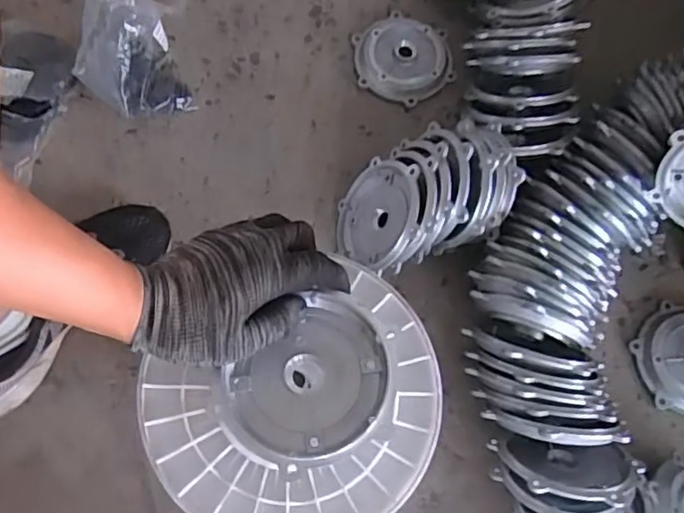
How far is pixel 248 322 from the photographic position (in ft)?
1.26

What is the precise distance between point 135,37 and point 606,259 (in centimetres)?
58.8

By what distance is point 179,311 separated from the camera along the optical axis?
0.37 meters

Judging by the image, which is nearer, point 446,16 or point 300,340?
point 300,340

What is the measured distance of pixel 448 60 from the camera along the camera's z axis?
0.79 meters

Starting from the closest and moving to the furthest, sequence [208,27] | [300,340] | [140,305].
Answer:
1. [140,305]
2. [300,340]
3. [208,27]

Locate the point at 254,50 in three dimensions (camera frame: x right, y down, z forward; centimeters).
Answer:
(-11.9, -27.6, 79.8)

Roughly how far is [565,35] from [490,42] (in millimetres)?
84

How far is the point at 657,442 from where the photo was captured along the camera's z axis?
0.69 metres

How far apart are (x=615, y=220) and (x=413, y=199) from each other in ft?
0.70

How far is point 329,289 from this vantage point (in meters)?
0.43

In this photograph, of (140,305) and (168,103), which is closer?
(140,305)

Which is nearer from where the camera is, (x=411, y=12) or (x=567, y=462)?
(x=567, y=462)

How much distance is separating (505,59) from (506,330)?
1.057ft

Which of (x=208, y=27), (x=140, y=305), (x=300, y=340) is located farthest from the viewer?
(x=208, y=27)

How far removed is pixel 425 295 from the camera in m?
0.75

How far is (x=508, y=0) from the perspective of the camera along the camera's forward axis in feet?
2.70

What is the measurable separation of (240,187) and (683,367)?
21.69 inches

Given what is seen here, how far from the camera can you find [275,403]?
0.40 m

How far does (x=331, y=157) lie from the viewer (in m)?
0.75

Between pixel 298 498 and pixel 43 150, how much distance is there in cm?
54.4

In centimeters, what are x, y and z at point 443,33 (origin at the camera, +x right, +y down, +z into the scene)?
(13.2, -29.5, 82.0)

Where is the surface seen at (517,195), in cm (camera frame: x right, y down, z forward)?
(18.8, -6.5, 66.4)
